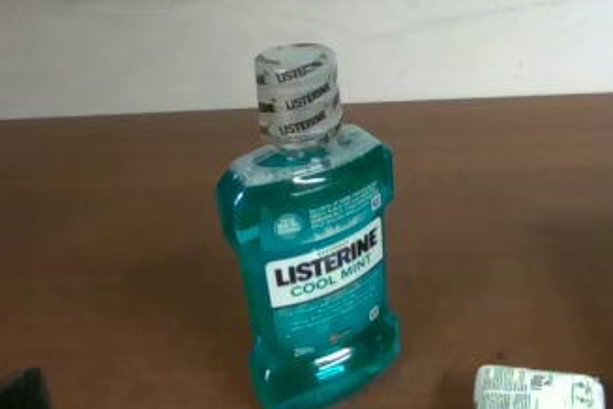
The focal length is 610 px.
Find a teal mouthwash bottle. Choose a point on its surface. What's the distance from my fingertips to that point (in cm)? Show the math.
Where the fingertips would meet: at (348, 397), depth ≈ 9.5 cm
Teal mouthwash bottle: at (304, 192), depth ≈ 23.8 cm
Ahead = object depth - fingertip depth = 23.8 - 9.5 = 14.3 cm
Right of the fingertips ≈ -1.8 cm
Down from the fingertips ≈ -2.9 cm
Distance = sqrt(ahead^2 + right^2 + down^2) = sqrt(14.3^2 + (-1.8)^2 + (-2.9)^2) = 14.7 cm
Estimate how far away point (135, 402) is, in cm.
30.8
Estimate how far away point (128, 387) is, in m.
0.317
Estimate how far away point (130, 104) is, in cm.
62.8
